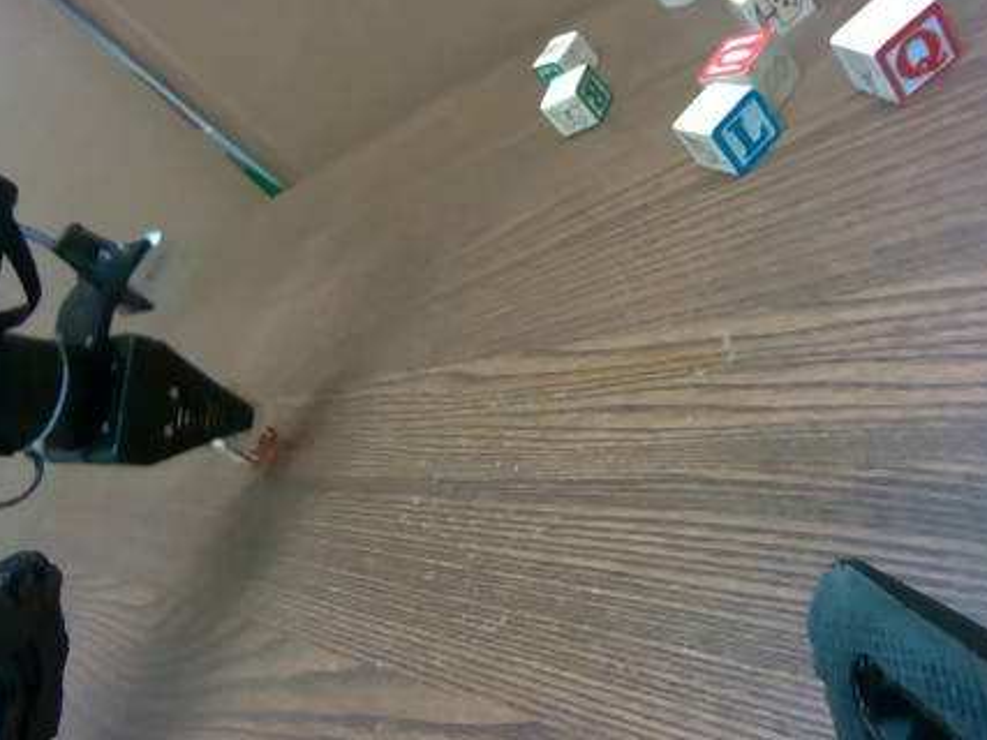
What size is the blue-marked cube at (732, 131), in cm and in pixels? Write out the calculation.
Real size ≈ 4.1 cm
Endpoints: (698, 97), (760, 159)
Size in pixels = √((760 - 698)² + (159 - 97)²) = 88 px
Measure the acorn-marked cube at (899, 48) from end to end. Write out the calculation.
Real size ≈ 4.0 cm
Endpoints: (868, 5), (925, 83)
Size in pixels = √((925 - 868)² + (83 - 5)²) = 97 px
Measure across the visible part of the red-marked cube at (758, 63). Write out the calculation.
Real size ≈ 4.1 cm
Endpoints: (716, 50), (798, 76)
Size in pixels = √((798 - 716)² + (76 - 50)²) = 86 px
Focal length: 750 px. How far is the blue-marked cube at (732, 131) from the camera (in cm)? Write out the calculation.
Distance from the camera = focal length · real size / size in pixels = 750 · 4.1 / 88 = 34.9 cm
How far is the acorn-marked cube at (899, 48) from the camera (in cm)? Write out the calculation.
Distance from the camera = focal length · real size / size in pixels = 750 · 4.0 / 97 = 30.9 cm
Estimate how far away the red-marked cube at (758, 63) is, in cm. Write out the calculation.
Distance from the camera = focal length · real size / size in pixels = 750 · 4.1 / 86 = 35.8 cm
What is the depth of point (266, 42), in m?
0.87
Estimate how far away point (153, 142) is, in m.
1.06
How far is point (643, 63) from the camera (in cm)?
49.5
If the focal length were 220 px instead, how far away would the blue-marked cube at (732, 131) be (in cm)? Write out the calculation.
Distance from the camera = focal length · real size / size in pixels = 220 · 4.1 / 88 = 10.2 cm
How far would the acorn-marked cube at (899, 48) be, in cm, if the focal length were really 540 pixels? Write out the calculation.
Distance from the camera = focal length · real size / size in pixels = 540 · 4.0 / 97 = 22.3 cm
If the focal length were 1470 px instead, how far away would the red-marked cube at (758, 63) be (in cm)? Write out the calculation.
Distance from the camera = focal length · real size / size in pixels = 1470 · 4.1 / 86 = 70.1 cm
